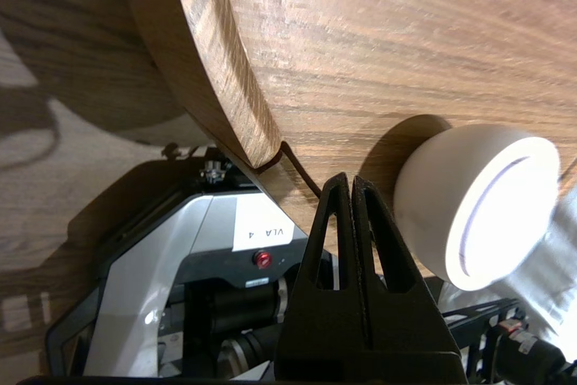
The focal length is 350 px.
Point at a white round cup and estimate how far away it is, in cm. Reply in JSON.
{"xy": [476, 187], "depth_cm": 14.3}
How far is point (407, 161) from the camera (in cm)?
17.6
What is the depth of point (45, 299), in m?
0.69
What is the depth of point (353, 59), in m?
0.15
